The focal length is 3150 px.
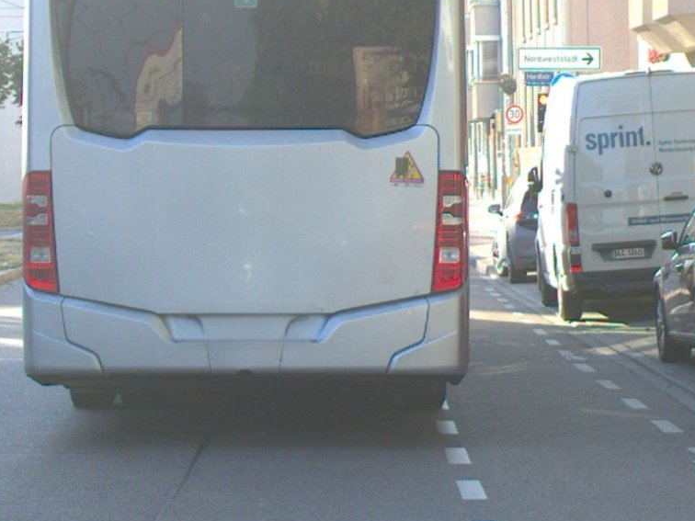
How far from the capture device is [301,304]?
17299 mm

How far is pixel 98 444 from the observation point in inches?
713

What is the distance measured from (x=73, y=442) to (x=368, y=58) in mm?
2841

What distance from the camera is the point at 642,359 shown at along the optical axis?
26209 millimetres

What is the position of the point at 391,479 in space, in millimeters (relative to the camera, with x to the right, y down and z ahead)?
(222, 1099, 15923)

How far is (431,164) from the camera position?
1721 cm

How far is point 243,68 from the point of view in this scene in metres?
17.3

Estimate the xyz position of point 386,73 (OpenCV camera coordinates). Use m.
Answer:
(0.21, -1.03, 17.32)

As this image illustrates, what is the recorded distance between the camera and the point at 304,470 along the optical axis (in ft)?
53.9

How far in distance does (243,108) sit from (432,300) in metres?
1.47

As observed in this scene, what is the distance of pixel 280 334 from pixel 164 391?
1.53 meters

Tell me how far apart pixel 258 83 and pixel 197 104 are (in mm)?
356

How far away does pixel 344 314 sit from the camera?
17288 mm

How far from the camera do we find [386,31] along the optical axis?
17311 mm

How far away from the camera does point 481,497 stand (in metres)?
15.1

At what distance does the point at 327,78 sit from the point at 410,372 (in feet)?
5.47

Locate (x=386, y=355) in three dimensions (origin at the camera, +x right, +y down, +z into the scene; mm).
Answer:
(214, 514, 17300)
